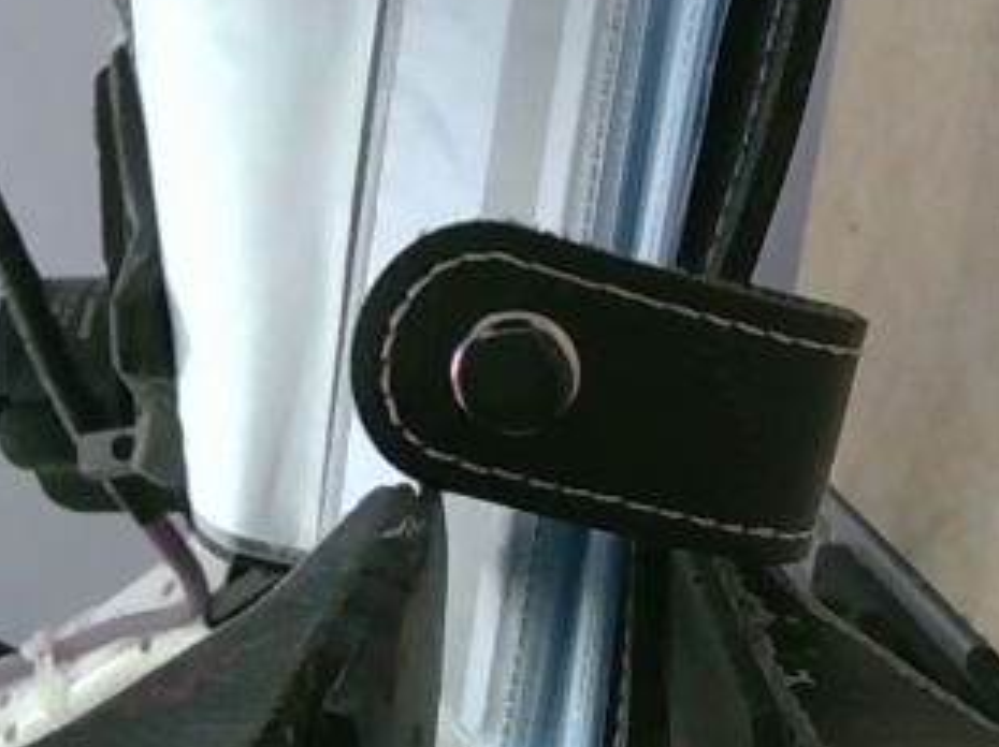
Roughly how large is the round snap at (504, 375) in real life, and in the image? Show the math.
Actual size ≈ 1.0 cm
Opposite edges: (452, 375), (578, 375)
Apparent size = 578 − 452 = 126 px
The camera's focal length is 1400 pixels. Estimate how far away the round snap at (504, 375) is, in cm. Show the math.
Depth = focal length × actual size / apparent size = 1400 × 1.0 / 126 = 11.1 cm
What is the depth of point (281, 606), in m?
0.105
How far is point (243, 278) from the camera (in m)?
0.208
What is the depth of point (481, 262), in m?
0.112
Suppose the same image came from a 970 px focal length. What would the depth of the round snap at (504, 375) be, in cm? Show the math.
Depth = focal length × actual size / apparent size = 970 × 1.0 / 126 = 7.7 cm
